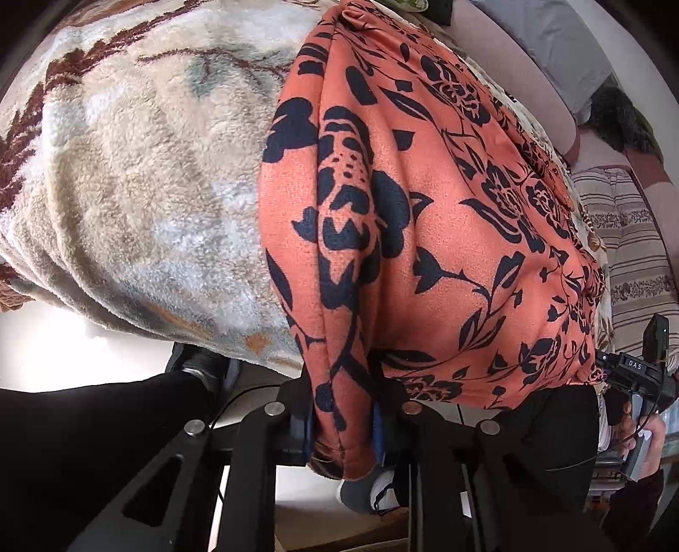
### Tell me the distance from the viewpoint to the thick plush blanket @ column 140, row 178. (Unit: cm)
I'd estimate 6.3 cm.

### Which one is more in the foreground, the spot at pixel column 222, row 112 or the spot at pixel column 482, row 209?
I'd say the spot at pixel column 222, row 112.

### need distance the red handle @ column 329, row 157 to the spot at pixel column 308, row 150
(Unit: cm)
I can't tell, because I don't see any red handle.

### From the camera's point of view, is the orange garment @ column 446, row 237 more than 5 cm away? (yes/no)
yes

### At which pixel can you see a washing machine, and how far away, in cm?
I can't answer that: there isn't a washing machine in the photo.

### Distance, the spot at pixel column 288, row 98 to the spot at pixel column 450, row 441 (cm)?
Looks like 12.3 cm.

